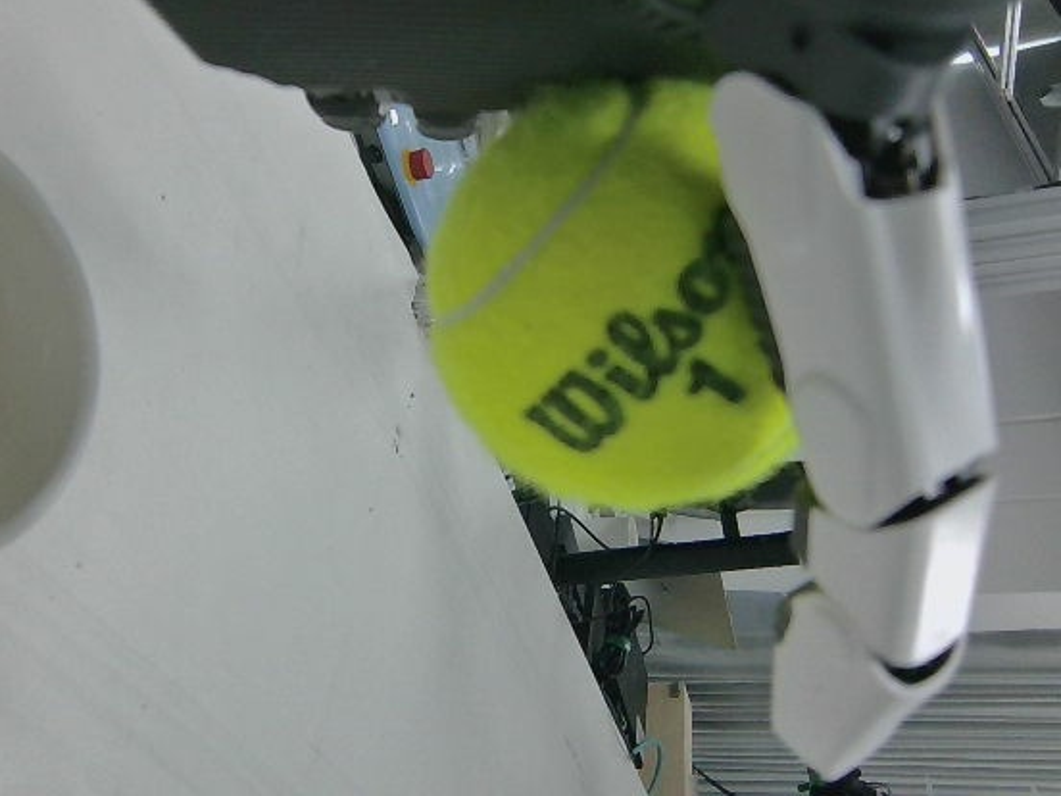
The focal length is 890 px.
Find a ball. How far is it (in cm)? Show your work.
Pixel: (602, 354)
Edges: (540, 96), (643, 511)
Apparent size = sqrt((643 - 540)**2 + (511 - 96)**2) = 428 px
Actual size ~ 5.0 cm
Depth = focal length * actual size / apparent size = 890 * 5.0 / 428 = 10.4 cm
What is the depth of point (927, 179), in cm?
7.4
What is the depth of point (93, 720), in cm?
32.1
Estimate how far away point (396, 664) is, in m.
0.55
